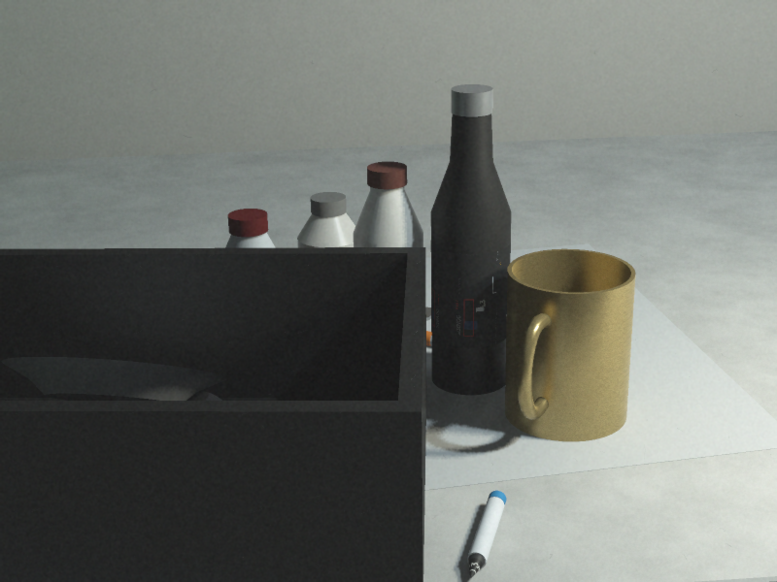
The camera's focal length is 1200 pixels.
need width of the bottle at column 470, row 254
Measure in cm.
5.8 centimeters
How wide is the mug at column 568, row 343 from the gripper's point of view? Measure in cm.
8.7 centimeters
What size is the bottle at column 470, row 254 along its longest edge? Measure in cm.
23.5 centimeters
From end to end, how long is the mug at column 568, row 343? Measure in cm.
14.4 centimeters
